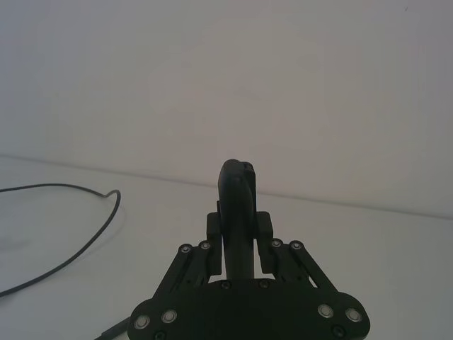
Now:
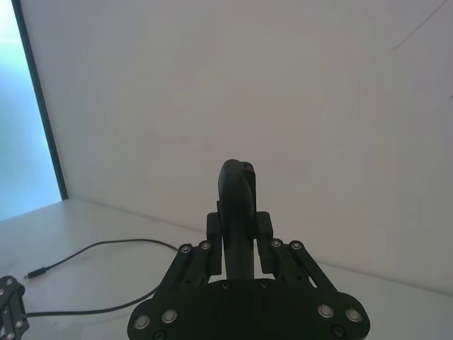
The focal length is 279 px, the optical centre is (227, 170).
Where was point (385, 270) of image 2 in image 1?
[324, 193]
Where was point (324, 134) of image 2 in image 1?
[274, 50]
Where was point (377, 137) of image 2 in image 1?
[330, 53]
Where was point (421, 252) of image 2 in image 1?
[357, 172]
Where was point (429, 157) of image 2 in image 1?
[376, 76]
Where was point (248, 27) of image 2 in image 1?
out of view
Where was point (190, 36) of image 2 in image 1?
out of view
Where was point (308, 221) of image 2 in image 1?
[251, 150]
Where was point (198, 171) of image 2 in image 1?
[120, 98]
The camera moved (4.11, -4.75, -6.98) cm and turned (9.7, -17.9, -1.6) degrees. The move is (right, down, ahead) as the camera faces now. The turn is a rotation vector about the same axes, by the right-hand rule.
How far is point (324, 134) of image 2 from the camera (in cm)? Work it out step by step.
Match in image 1: (274, 50)
Lens distortion: small
With the camera's turn undone = (274, 50) rotated by (-9.7, 17.9, 1.6) degrees = (369, 96)
Parallax in x = 369 - 324 = 45 px
Pixels from centre = 369 - 227 = 142 px
Depth = (focal length * move right - pixels from centre * move ahead) / parallax = (279 * 4.11 - 142 * (-6.98)) / 45 = (1146.69 - (-991.16)) / 45 = 2137.85 / 45 = 47.5 cm
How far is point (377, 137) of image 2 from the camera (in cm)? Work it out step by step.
Match in image 1: (330, 53)
Lens distortion: small
With the camera's turn undone = (330, 53) rotated by (-9.7, 17.9, 1.6) degrees = (439, 94)
Parallax in x = 439 - 377 = 62 px
Pixels from centre = 439 - 227 = 212 px
Depth = (focal length * move right - pixels from centre * move ahead) / parallax = (279 * 4.11 - 212 * (-6.98)) / 62 = (1146.69 - (-1479.76)) / 62 = 2626.45 / 62 = 42.4 cm
